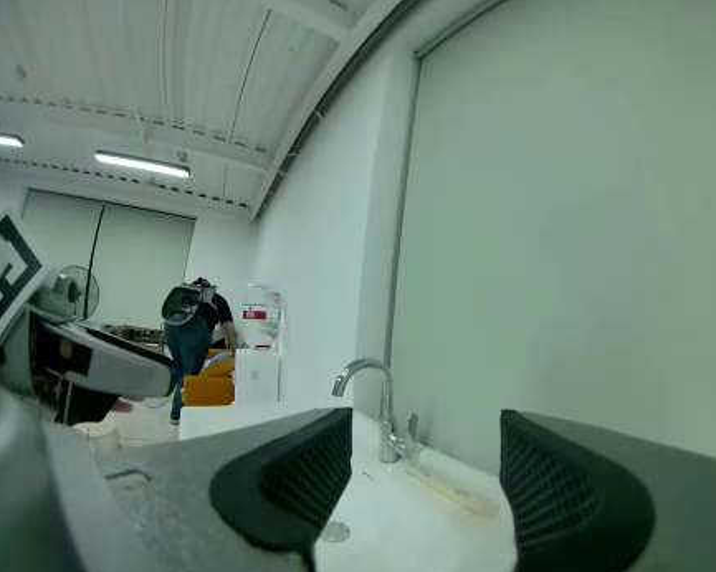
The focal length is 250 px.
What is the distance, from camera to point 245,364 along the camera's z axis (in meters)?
1.594

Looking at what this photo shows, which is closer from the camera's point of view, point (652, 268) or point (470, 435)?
point (652, 268)

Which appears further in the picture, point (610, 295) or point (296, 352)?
point (296, 352)

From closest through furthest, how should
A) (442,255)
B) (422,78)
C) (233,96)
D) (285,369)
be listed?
1. (442,255)
2. (422,78)
3. (285,369)
4. (233,96)

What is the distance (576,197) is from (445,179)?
43.4 centimetres

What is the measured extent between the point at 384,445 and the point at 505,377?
321 mm

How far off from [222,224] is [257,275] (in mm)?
1659

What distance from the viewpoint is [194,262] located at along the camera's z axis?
3.938m

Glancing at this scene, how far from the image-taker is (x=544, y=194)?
0.455m

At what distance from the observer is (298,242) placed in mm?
1639

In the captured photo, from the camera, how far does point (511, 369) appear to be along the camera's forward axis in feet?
1.560

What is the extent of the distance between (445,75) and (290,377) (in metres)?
1.732

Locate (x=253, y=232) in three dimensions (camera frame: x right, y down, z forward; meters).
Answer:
(-1.813, -0.911, 4.333)

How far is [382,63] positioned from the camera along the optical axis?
104.4cm

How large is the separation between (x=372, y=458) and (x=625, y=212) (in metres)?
0.779

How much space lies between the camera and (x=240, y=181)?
3.342 metres

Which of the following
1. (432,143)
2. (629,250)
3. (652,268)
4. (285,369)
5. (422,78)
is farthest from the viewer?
(285,369)

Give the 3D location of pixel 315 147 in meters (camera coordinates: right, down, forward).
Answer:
(-0.355, -1.023, 1.792)

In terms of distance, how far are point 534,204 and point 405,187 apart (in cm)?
54.8

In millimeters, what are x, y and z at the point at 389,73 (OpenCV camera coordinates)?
(92, -982, 964)

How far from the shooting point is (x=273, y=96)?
72.16 inches

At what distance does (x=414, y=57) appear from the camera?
103.4 centimetres

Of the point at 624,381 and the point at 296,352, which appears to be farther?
the point at 296,352
